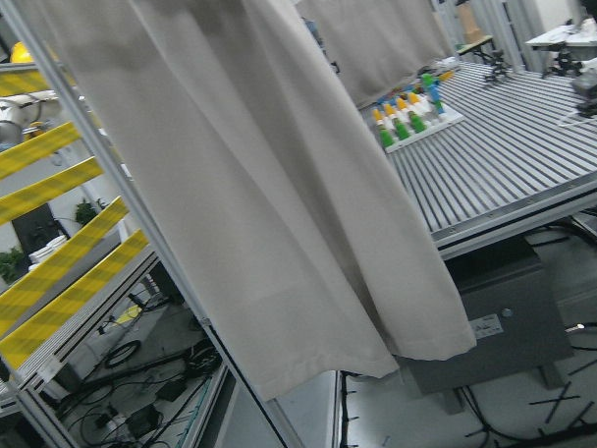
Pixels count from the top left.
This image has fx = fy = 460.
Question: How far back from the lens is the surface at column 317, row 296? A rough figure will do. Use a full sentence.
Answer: The camera is separated from the surface at column 317, row 296 by 1006 millimeters.

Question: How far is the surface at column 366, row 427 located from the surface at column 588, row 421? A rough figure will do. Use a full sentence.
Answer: The surface at column 366, row 427 and the surface at column 588, row 421 are 646 millimeters apart.

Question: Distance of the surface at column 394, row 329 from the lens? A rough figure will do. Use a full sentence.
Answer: From the look of it, the surface at column 394, row 329 is 976 millimeters from the camera.

